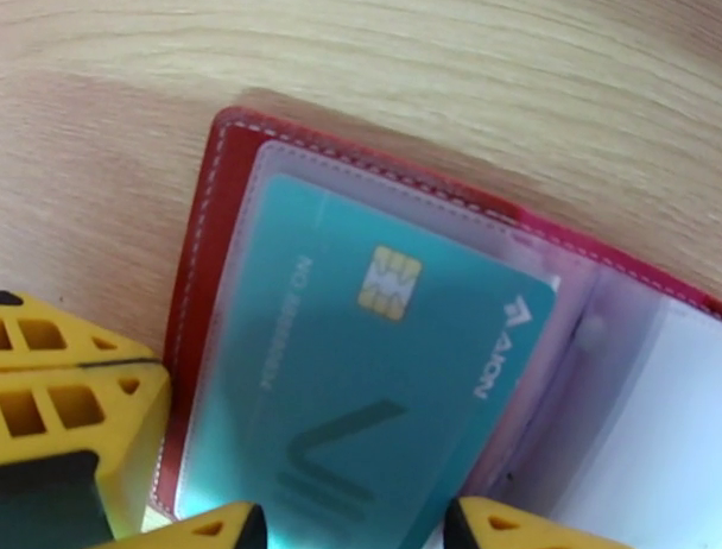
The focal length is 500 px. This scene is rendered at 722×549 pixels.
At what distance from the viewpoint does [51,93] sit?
10.4cm

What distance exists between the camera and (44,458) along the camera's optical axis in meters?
0.061

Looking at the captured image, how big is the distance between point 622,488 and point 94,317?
0.128 metres

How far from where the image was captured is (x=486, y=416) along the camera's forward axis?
8.3 centimetres

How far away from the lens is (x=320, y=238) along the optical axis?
8.6 cm

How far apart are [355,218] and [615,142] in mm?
50

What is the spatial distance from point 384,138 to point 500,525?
0.073 metres

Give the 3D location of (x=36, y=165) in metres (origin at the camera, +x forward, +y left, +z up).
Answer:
(0.109, 0.086, 0.029)

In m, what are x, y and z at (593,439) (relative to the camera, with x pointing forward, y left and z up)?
(0.084, -0.044, -0.031)

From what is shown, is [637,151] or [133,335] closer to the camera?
[637,151]

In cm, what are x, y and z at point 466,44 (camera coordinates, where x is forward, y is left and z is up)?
(8.3, -1.9, 4.2)

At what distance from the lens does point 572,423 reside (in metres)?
0.085

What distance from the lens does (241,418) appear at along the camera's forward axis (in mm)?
97

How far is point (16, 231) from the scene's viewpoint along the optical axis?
0.375 feet

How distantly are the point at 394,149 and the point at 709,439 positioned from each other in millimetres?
88

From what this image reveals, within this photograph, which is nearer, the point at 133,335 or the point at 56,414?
the point at 56,414

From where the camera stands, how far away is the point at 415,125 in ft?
0.287

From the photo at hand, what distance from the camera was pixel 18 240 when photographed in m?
0.114

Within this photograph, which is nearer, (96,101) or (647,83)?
(647,83)

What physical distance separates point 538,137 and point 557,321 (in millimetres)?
33

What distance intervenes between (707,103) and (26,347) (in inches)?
5.53
